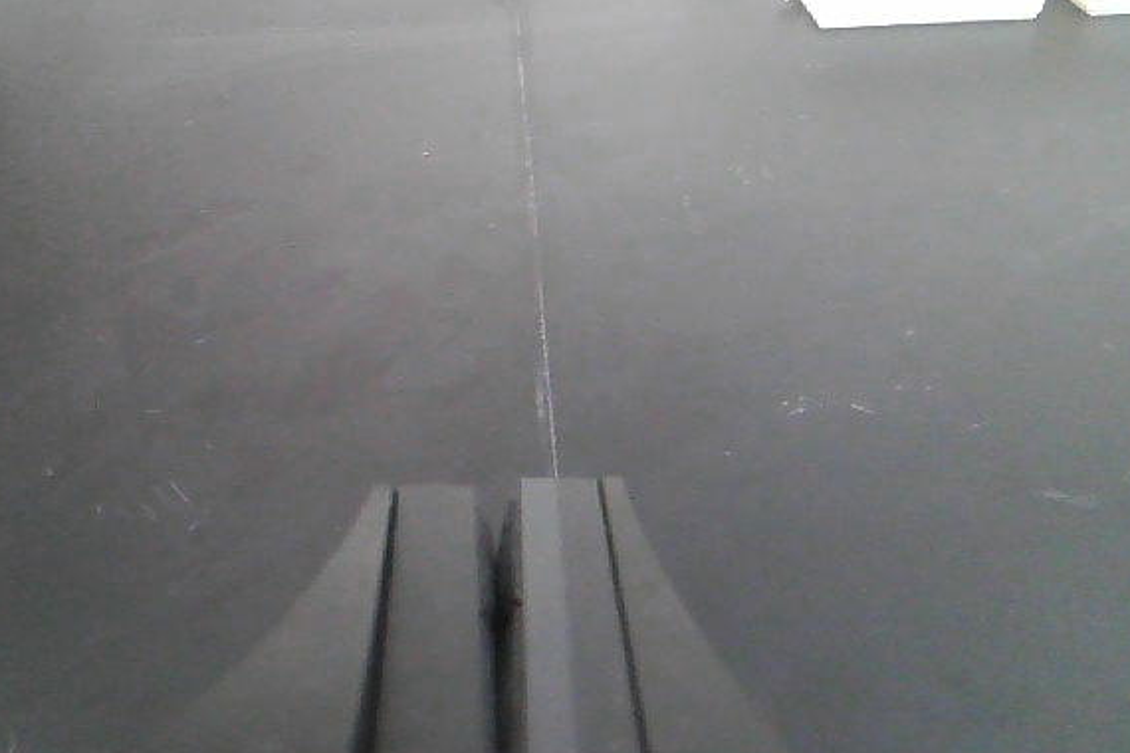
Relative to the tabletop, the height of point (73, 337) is 0.0 centimetres.
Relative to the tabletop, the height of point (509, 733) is 15.1 centimetres.
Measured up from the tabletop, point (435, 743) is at 15.3 centimetres.
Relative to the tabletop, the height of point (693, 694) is 15.3 centimetres.
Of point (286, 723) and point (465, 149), point (286, 723) is higher.
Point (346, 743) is 15.9 centimetres above the tabletop.
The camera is 22.6 centimetres above the tabletop.
